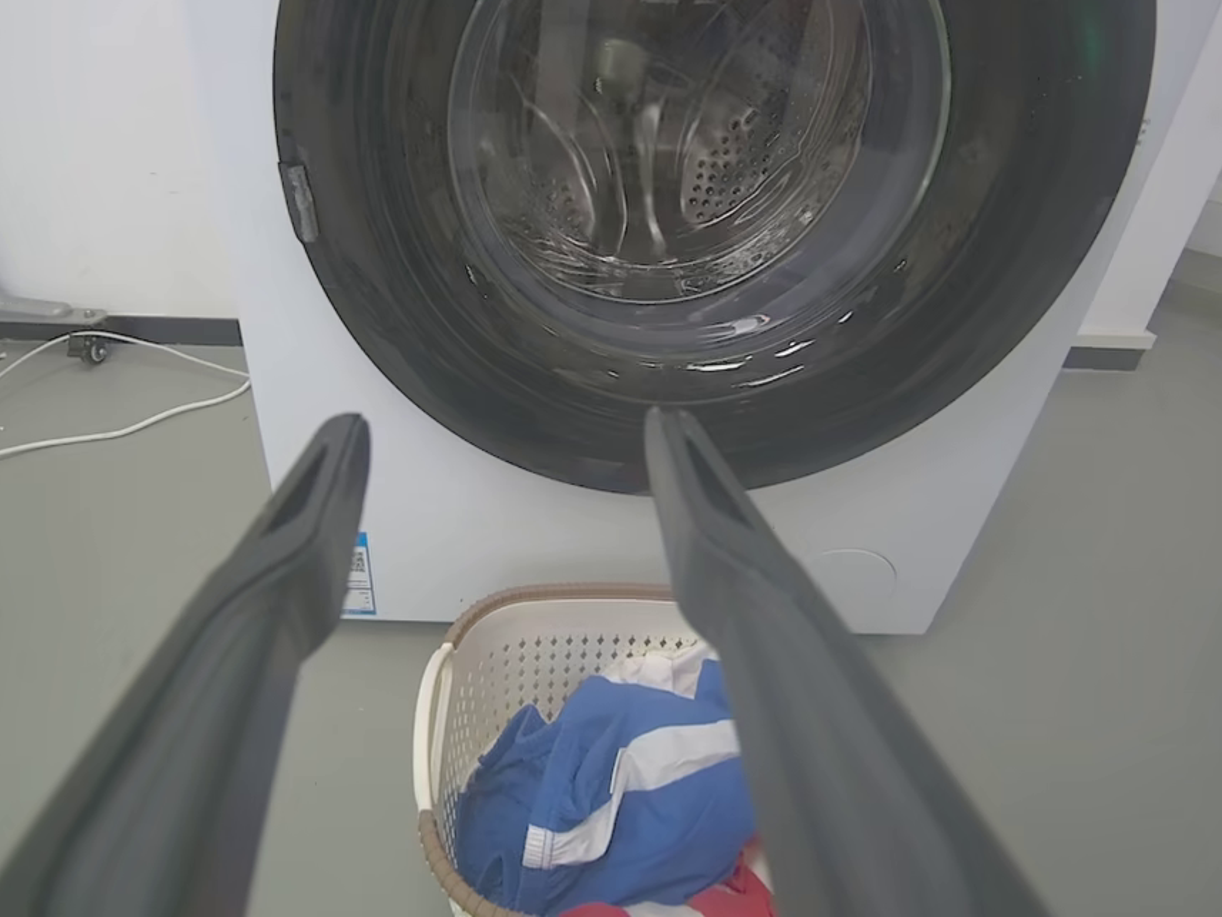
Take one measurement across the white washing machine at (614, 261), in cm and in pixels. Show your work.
Physical size ≈ 59.2 cm
Endpoints: (235, 261), (1107, 261)
Apparent size = 1107 − 235 = 872 px
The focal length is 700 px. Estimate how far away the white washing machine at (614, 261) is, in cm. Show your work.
Distance = focal length × physical size / apparent size = 700 × 59.2 / 872 = 47.5 cm
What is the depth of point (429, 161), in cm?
43.7
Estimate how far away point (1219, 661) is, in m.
0.677
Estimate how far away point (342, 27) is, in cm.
37.1
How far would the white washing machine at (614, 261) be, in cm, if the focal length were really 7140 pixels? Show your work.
Distance = focal length × physical size / apparent size = 7140 × 59.2 / 872 = 484.7 cm
